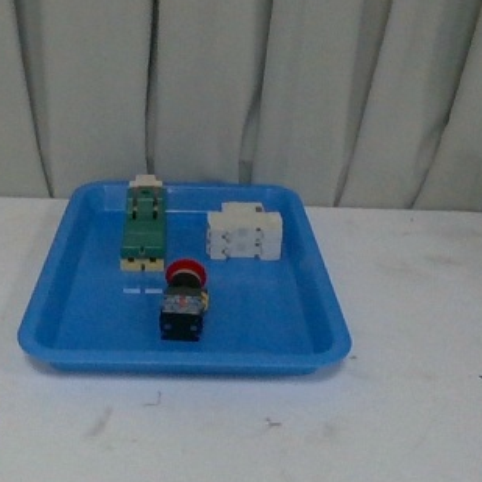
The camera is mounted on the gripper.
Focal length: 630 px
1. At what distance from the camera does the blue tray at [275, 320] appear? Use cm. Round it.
55 cm
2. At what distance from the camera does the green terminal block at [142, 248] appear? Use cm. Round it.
61 cm
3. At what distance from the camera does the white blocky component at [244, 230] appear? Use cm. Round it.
63 cm
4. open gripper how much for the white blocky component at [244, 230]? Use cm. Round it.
7 cm
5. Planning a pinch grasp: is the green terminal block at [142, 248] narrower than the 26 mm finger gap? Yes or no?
no
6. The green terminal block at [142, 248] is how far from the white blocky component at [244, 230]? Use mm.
104 mm
